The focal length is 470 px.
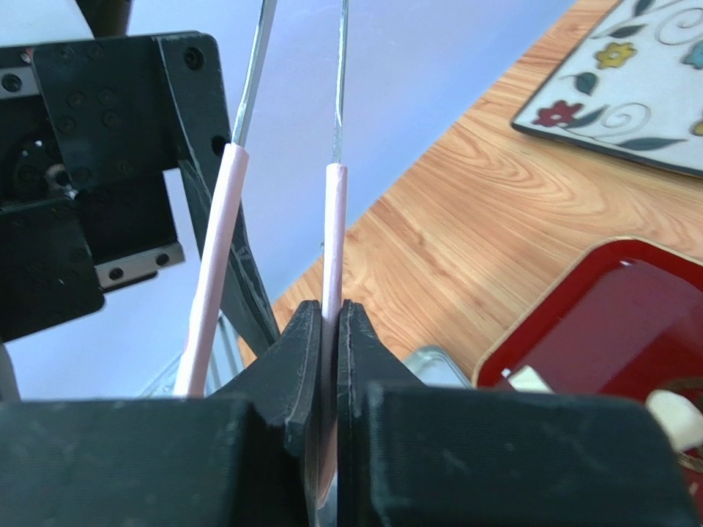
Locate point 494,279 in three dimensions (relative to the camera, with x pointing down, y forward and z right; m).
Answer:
(0.014, 0.425, 0.126)

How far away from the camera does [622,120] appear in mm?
420

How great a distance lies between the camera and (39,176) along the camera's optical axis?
165 mm

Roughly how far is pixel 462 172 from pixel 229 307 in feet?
1.352

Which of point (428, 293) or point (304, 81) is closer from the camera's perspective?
point (428, 293)

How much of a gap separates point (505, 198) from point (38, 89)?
0.406 m

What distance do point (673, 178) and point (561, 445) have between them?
42.2cm

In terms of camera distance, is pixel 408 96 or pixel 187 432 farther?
pixel 408 96

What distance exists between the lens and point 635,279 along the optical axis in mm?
348

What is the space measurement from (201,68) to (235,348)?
1.589 ft

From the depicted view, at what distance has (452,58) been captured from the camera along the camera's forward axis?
0.601 metres

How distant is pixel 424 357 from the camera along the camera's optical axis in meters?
0.420

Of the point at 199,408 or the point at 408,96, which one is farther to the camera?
the point at 408,96

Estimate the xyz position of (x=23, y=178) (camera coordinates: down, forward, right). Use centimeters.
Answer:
(-3.1, 16.2, -11.7)

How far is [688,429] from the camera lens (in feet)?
0.899

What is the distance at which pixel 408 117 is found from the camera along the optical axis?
2.020ft

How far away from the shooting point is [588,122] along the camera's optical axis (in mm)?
441
